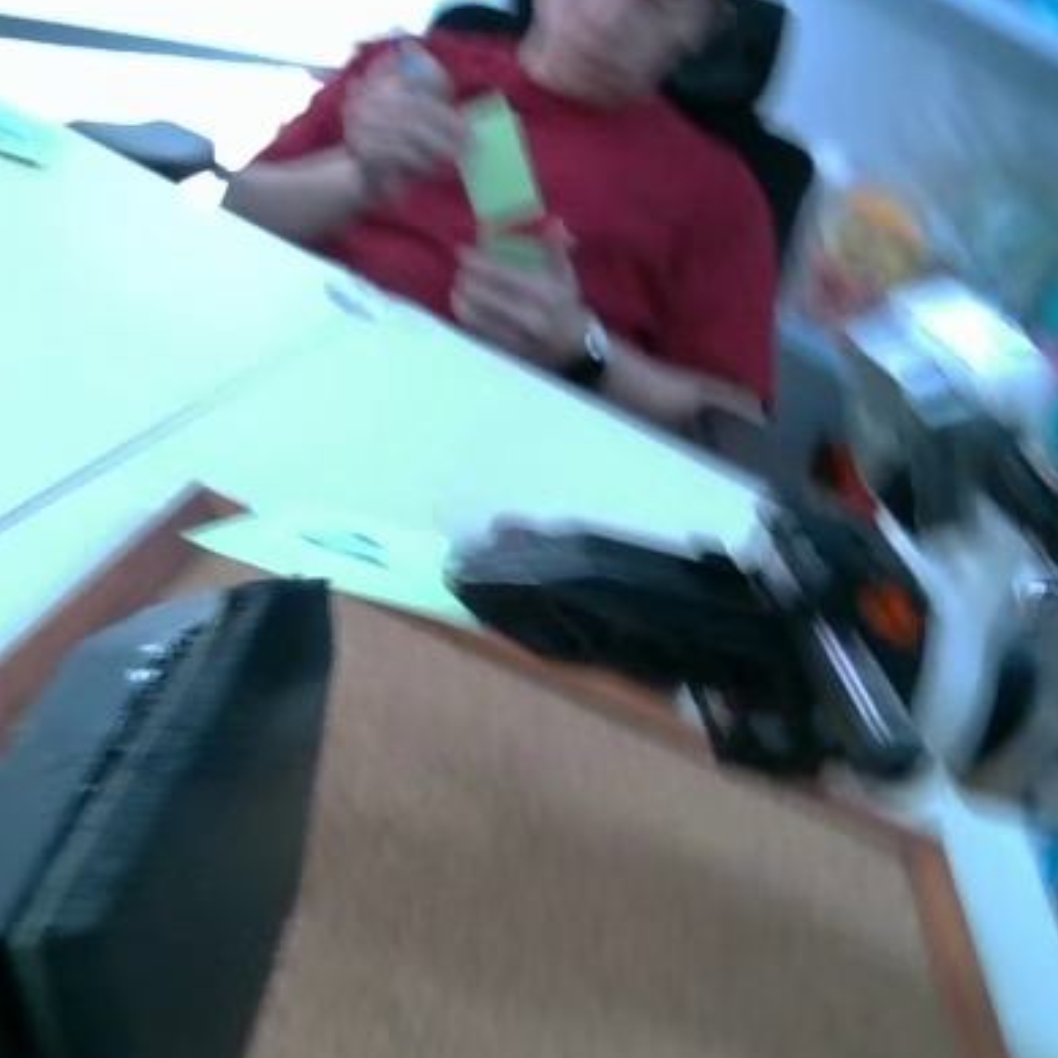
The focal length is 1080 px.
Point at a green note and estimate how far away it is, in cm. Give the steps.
Location: (493, 164)
Edge pixels: (477, 101), (512, 224)
Size in pixels = sqrt((512 - 477)^2 + (224 - 101)^2) = 128 px
Real size: about 9.9 cm
Distance from the camera = focal length * real size / size in pixels = 1080 * 9.9 / 128 = 83.5 cm
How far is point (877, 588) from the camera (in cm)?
24.2
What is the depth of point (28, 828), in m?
0.061
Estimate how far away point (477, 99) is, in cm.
94.6
